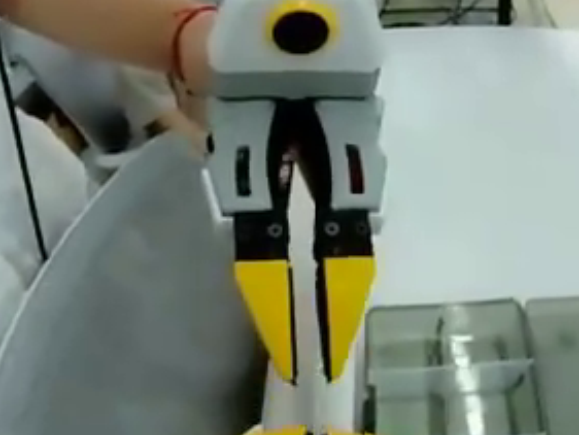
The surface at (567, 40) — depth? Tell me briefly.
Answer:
Estimated at 64.5 centimetres.
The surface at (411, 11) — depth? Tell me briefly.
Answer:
Estimated at 250.0 centimetres.
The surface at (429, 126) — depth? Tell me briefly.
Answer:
Estimated at 51.9 centimetres.
